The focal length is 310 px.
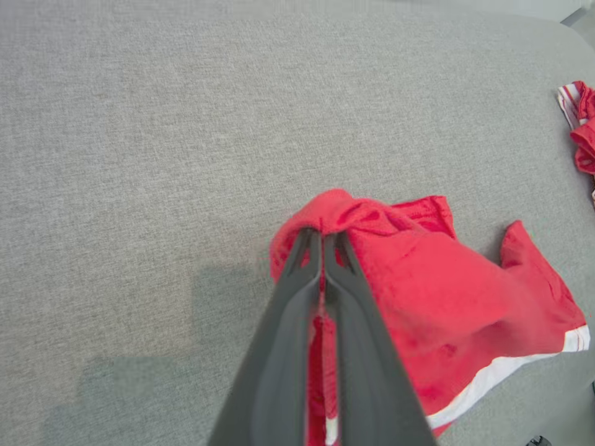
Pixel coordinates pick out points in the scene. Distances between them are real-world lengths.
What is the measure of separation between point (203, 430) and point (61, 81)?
0.789ft

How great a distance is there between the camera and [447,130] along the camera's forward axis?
289 millimetres

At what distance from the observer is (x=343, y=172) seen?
242mm

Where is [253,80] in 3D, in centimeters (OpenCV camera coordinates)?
(-3.5, -11.4, 23.9)

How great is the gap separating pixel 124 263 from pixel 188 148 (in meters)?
0.09

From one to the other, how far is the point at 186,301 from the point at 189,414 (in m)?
0.07

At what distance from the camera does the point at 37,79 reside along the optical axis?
7.66 inches

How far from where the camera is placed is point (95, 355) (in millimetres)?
173

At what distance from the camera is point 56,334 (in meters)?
0.17

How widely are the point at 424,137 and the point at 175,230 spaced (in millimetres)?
231

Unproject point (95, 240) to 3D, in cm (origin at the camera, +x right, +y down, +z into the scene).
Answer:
(-12.0, 1.0, 18.3)

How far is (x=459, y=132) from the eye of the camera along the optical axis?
0.964 ft

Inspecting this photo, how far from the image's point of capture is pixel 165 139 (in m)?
0.21

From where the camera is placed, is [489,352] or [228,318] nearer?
[228,318]

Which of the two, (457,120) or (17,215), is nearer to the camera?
(17,215)

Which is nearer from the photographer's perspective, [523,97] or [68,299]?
[68,299]

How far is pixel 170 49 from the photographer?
0.23 metres

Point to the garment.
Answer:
(442, 279)
